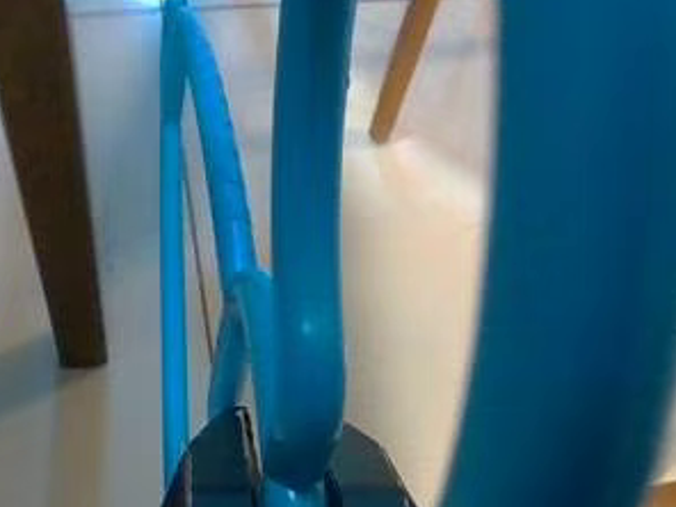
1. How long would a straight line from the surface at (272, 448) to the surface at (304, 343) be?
Roughly 1 centimetre
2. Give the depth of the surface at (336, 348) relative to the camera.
Roughly 8 centimetres
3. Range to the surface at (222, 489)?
Roughly 8 centimetres
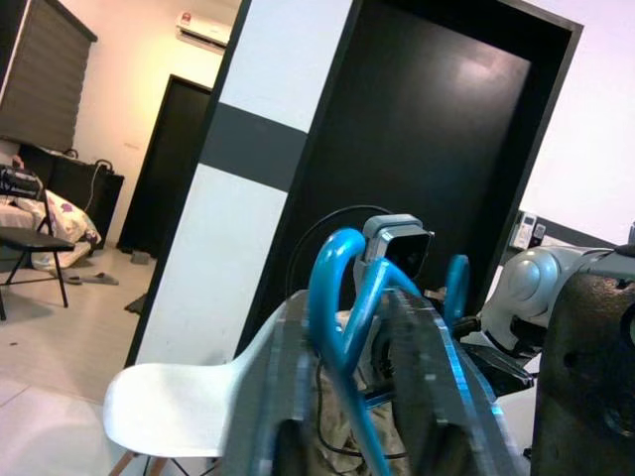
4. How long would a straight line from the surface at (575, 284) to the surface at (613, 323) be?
Roughly 4 centimetres
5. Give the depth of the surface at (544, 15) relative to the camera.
Roughly 129 centimetres
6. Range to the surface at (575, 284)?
Roughly 25 centimetres
